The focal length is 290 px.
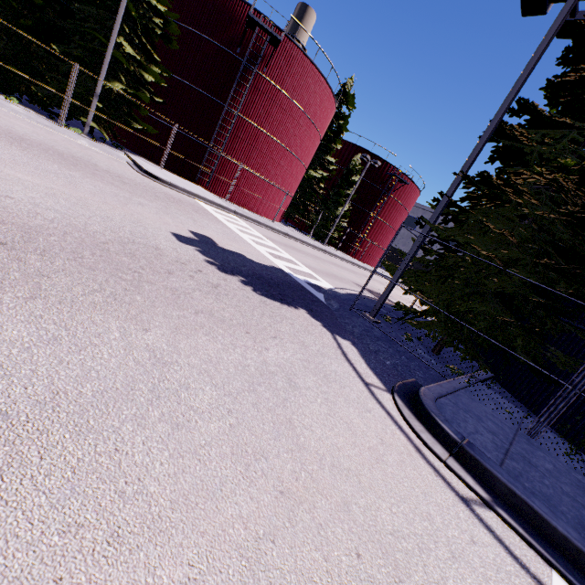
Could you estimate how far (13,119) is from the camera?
11508 mm

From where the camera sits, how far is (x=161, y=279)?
508 cm

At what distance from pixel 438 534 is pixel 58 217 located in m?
7.27

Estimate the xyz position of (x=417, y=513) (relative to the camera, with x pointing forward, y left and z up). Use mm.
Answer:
(3049, -1301, -2301)

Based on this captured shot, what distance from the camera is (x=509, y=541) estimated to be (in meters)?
3.36

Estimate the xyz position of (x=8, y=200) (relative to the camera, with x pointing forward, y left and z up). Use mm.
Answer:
(4938, 4791, 1551)

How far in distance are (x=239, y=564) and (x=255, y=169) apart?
2538 cm

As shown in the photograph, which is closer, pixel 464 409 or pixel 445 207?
pixel 464 409

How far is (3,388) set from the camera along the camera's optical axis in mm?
2145

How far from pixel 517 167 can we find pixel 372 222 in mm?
30019

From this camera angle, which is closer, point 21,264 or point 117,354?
point 117,354

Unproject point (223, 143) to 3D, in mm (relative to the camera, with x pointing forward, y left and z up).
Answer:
(22234, 5246, 11360)

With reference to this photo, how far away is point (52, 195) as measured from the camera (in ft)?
20.2

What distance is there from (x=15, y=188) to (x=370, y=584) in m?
7.88

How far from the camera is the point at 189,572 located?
5.65ft

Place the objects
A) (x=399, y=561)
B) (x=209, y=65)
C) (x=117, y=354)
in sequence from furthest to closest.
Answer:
(x=209, y=65)
(x=117, y=354)
(x=399, y=561)

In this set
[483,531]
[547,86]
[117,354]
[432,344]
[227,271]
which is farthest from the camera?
[432,344]

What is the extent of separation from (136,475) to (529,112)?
12099 millimetres

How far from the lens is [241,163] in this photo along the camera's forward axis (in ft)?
72.4

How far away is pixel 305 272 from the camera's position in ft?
41.1

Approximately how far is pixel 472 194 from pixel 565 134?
10.4 ft

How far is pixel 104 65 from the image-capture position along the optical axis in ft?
50.0

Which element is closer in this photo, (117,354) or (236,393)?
(117,354)
